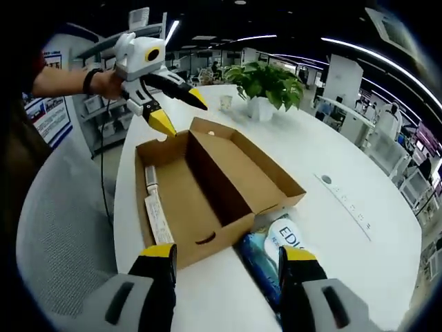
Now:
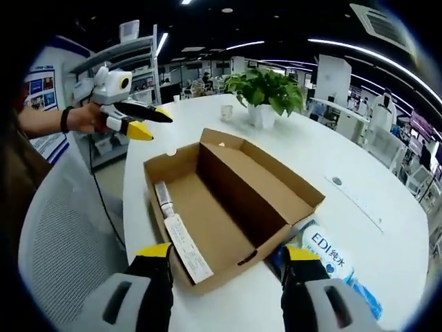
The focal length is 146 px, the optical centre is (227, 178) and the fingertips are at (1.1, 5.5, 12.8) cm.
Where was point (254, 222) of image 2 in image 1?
[228, 208]
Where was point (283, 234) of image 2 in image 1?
[247, 222]
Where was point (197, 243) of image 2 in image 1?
[168, 221]
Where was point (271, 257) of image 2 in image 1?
[239, 245]
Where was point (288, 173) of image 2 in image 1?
[270, 165]
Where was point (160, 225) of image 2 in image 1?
[140, 202]
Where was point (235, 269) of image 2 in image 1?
[199, 249]
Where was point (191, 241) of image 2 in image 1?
[164, 218]
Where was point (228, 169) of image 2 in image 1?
[208, 157]
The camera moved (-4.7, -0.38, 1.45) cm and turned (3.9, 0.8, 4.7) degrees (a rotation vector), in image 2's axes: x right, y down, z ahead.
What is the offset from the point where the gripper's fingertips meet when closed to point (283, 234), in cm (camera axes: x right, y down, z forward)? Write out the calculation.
Match in image 1: (247, 222)
Lens distortion: too large to triangulate
Depth by eye: about 17.8 cm
Right of the camera: about 7.6 cm
Down from the camera: about 7.5 cm
Offset = (right, down, depth) - fingertips = (7.6, 7.5, 17.8) - (1.1, 5.5, 12.8) = (6.5, 2.0, 5.0) cm
Would the fingertips close on that exact spot? no
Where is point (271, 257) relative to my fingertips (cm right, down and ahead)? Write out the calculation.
Match in image 1: (239, 245)
Lens distortion: too large to triangulate
Depth by eye: about 21.0 cm
Right of the camera: about 7.4 cm
Down from the camera: about 13.1 cm
Offset = (right, down, depth) - fingertips = (7.4, 13.1, 21.0) - (1.1, 5.5, 12.8) = (6.3, 7.6, 8.2) cm
Would the fingertips close on that exact spot? no
